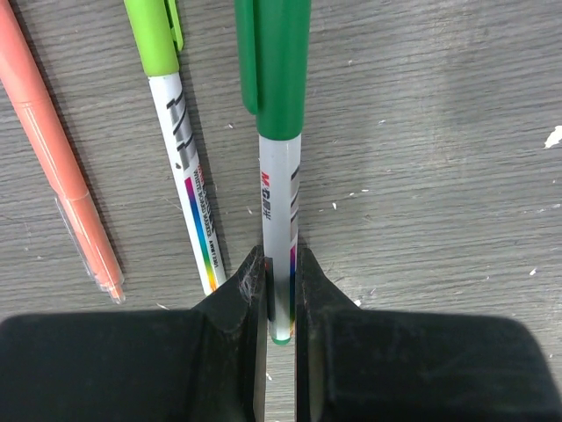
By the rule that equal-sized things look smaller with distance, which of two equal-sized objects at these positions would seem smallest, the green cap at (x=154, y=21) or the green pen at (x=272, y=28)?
The green cap

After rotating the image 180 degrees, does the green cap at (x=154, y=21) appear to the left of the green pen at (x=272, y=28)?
No

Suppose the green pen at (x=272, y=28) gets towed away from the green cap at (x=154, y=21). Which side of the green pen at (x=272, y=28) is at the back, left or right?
Left

